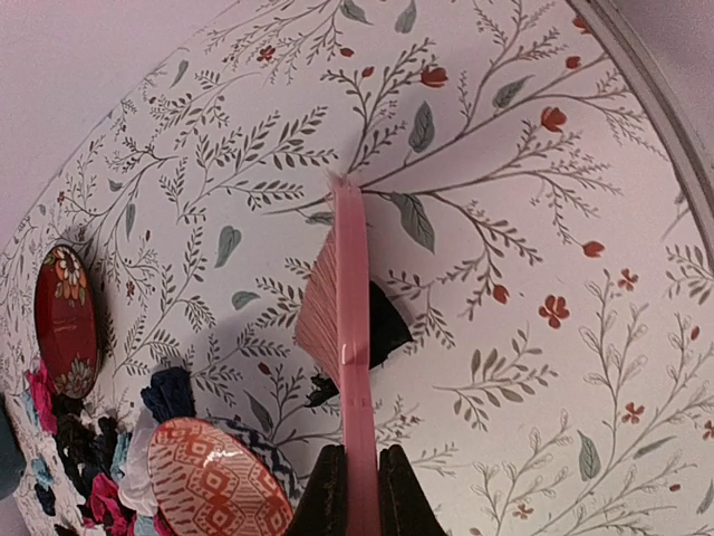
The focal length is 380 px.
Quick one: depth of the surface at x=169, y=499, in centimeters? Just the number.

21.0

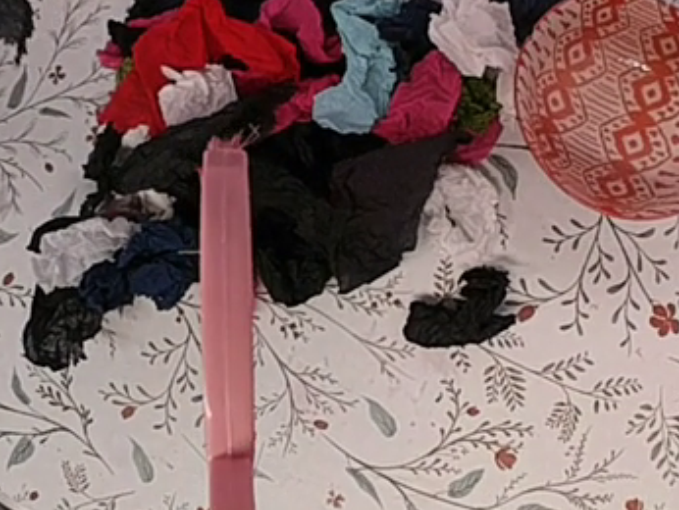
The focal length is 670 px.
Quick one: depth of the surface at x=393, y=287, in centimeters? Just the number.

37.4

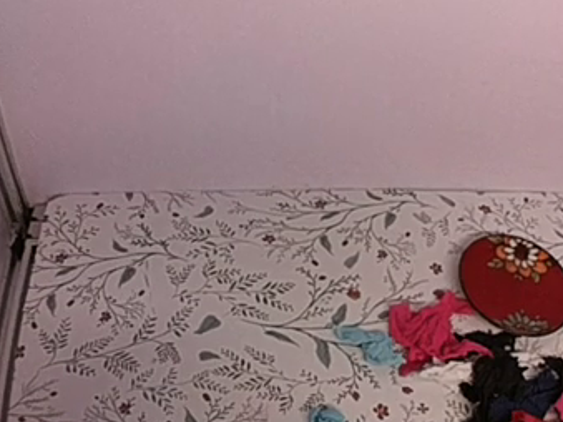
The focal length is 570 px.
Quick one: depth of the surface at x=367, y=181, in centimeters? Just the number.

77.0

